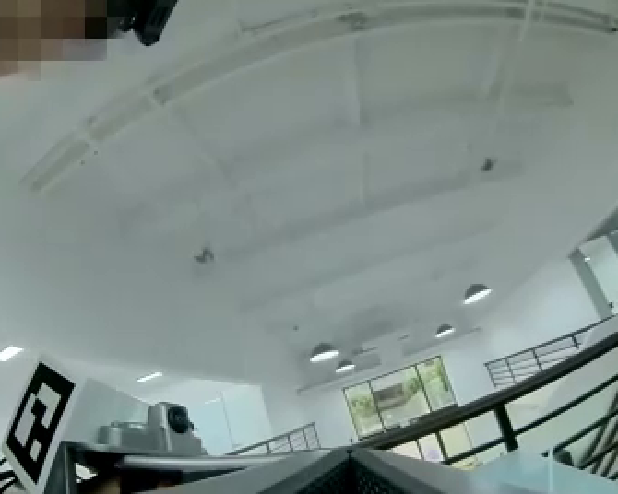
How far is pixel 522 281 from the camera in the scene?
4.717 metres

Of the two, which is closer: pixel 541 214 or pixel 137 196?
pixel 137 196

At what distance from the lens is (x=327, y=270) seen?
16.488 feet

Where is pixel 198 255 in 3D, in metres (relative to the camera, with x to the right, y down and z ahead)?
(-1.090, 0.057, 2.730)

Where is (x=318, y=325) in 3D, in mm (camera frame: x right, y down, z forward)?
(186, 1741, 6041)

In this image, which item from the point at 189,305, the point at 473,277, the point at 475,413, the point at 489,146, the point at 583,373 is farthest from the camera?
the point at 473,277

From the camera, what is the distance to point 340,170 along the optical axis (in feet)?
10.988

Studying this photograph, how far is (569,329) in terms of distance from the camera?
11.878ft

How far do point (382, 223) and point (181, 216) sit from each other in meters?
2.912

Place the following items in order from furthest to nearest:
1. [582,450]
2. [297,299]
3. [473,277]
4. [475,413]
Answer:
[473,277], [297,299], [582,450], [475,413]

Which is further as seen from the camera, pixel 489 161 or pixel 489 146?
pixel 489 146

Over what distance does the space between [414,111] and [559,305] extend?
436.9 centimetres

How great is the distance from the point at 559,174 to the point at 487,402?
394.8 cm

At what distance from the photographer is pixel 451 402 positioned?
594.7cm

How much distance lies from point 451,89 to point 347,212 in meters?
2.075

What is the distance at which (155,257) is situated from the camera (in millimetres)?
3582

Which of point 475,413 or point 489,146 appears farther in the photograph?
point 489,146

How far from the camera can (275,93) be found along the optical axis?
2.392 metres

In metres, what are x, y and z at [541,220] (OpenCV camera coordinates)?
(3.836, -0.649, 3.807)

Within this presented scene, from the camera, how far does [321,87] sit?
8.022 feet

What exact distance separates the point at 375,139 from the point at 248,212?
1.746 meters

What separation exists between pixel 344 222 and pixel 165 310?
9.592ft

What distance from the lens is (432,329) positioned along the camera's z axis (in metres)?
6.844
